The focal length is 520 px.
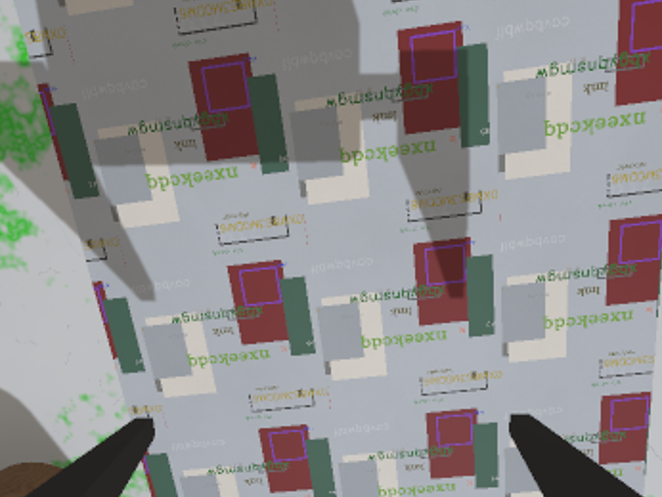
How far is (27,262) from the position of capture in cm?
19.7

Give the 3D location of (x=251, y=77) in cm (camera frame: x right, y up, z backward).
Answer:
(-2.7, 5.5, -18.4)

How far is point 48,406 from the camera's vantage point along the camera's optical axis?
0.208 m

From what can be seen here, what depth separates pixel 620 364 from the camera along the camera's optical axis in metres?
0.198

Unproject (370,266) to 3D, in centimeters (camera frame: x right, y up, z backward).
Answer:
(1.4, -0.8, -19.4)

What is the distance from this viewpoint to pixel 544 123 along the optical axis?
0.184 metres

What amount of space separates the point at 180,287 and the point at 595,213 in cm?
15.3

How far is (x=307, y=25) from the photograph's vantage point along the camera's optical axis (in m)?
0.181

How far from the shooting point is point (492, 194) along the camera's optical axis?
18.8 cm

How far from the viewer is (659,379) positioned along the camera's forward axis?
7.81 inches

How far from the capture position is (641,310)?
19.4 centimetres

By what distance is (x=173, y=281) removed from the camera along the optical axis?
0.197m

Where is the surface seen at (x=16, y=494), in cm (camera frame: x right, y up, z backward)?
(-12.4, -9.7, -19.2)
